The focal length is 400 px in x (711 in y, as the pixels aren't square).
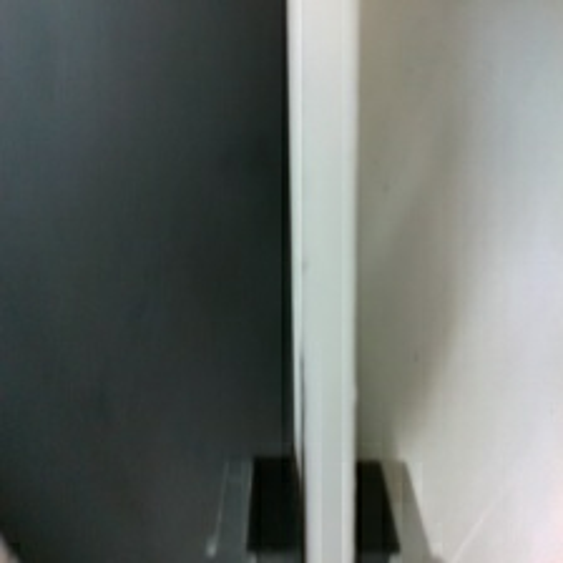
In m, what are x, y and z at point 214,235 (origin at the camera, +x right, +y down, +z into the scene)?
(-0.020, -0.007, 0.110)

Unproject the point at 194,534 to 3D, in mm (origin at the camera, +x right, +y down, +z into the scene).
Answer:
(-29, 46, 128)

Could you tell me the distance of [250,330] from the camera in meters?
0.114

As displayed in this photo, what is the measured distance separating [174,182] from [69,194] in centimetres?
3.1

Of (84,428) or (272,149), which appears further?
(84,428)

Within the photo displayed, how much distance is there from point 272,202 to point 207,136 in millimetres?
20

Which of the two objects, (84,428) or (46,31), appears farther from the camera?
(84,428)

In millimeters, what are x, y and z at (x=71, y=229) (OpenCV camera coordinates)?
(-62, -8, 115)

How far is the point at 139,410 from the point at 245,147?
2.26 inches

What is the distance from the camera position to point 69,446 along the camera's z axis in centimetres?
12.7

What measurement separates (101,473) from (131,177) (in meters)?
0.056

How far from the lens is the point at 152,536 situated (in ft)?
0.425

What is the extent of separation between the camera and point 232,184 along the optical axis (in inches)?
4.22

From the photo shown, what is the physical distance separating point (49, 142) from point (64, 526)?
0.236ft

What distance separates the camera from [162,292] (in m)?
0.115

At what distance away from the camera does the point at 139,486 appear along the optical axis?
12.7 cm

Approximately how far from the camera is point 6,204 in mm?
114

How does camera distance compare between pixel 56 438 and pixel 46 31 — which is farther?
pixel 56 438

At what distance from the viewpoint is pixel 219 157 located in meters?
0.106

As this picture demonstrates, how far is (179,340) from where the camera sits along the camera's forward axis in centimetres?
11.7
